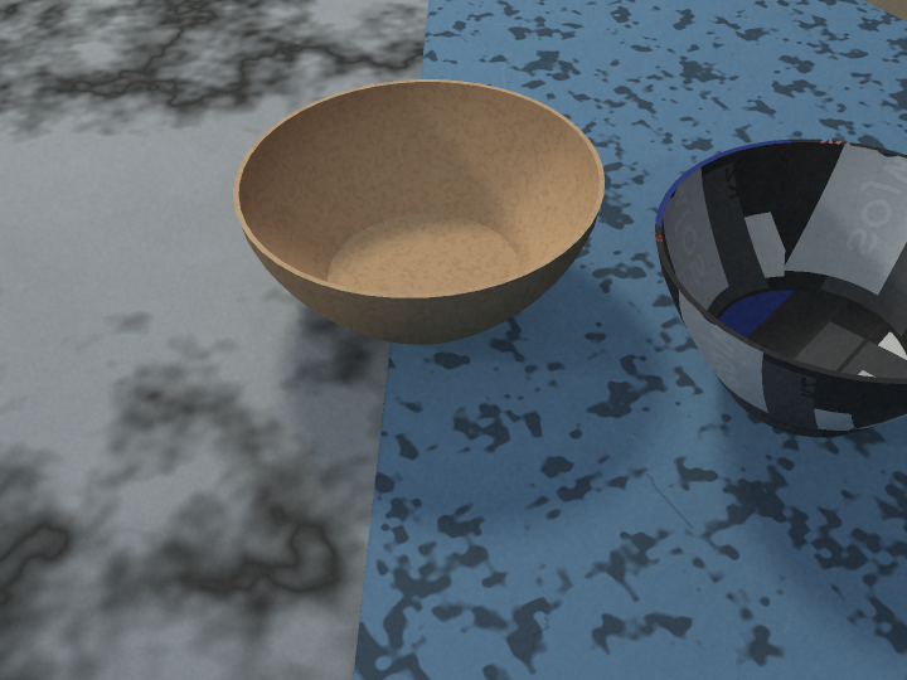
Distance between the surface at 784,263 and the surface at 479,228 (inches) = 3
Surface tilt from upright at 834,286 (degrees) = 32
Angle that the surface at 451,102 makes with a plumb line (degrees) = 16
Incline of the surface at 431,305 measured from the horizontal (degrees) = 82
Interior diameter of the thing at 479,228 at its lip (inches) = 4
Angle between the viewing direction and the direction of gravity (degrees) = 45
